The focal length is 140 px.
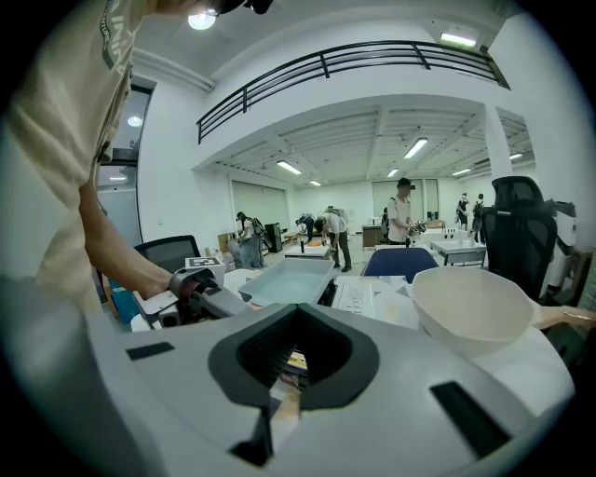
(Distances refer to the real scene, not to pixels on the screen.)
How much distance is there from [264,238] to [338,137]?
2944mm

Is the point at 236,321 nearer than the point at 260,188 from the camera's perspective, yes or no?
Yes

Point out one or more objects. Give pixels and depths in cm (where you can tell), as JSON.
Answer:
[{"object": "round cream pan", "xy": [475, 306]}, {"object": "square grey frying pan", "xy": [289, 279], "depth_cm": 37.6}]

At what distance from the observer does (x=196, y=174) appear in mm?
2669

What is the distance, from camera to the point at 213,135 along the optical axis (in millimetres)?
2178

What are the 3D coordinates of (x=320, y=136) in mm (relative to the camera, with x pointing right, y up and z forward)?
(479, 2063, 2550)

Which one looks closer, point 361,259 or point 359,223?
point 361,259

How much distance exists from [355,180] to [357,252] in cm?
285.6

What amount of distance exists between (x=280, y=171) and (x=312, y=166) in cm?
111.1

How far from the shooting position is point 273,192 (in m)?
5.315

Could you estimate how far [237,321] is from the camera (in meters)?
0.072

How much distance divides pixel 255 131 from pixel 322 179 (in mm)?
3576

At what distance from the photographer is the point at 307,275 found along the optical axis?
384 mm

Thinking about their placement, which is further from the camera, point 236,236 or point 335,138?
point 236,236

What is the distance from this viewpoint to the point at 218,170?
319.5 cm

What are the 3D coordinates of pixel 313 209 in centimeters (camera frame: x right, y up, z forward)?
(63.3, 108.2, 562.3)

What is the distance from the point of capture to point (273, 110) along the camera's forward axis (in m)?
1.628

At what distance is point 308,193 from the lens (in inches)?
219.27
